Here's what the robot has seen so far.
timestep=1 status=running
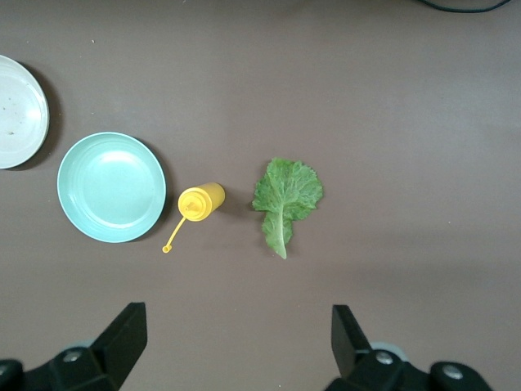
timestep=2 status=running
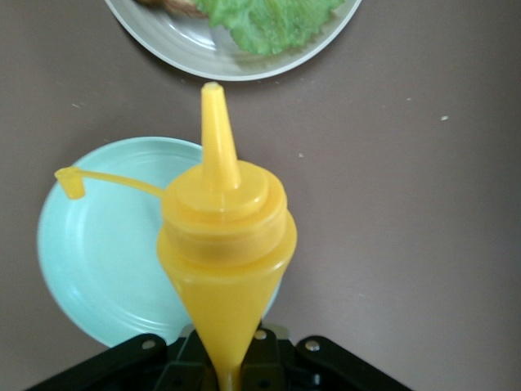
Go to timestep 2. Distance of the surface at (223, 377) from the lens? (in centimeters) 10.6 centimeters or so.
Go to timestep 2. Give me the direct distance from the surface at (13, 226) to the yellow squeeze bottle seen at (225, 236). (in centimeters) They're about 27.9 centimeters apart.
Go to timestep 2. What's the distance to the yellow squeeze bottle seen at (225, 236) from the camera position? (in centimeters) 9.6 centimeters or so.
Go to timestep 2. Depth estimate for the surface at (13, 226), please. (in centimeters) Approximately 28.0 centimeters.
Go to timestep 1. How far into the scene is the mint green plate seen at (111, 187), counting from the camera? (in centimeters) About 58.2 centimeters from the camera.
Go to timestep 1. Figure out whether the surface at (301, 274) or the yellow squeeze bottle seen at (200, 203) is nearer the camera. Should be the yellow squeeze bottle seen at (200, 203).
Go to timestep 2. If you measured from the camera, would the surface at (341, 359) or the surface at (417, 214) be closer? The surface at (341, 359) is nearer.
